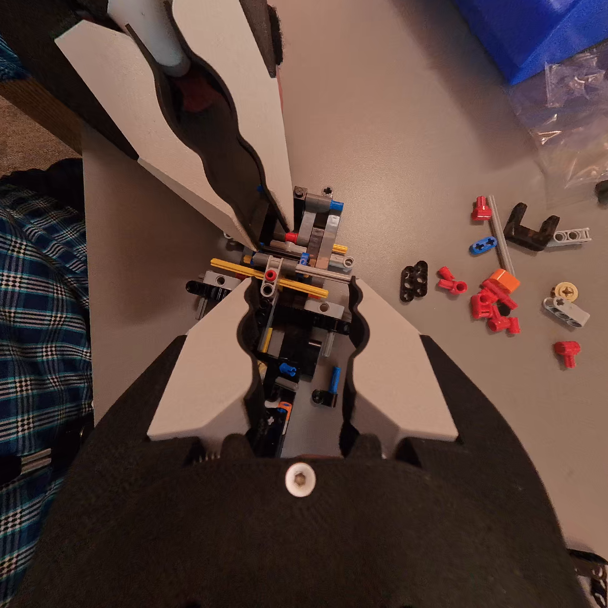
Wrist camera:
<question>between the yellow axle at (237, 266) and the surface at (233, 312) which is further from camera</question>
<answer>The yellow axle at (237, 266).</answer>
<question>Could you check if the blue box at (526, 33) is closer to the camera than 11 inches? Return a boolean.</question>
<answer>True</answer>
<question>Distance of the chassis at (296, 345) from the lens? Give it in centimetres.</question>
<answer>Approximately 15.7 centimetres.</answer>
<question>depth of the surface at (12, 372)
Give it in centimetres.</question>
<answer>Approximately 13.5 centimetres.</answer>
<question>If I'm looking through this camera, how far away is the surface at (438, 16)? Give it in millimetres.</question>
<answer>Approximately 186 millimetres.</answer>
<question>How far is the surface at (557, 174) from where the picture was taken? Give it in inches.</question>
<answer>Approximately 6.5 inches.</answer>
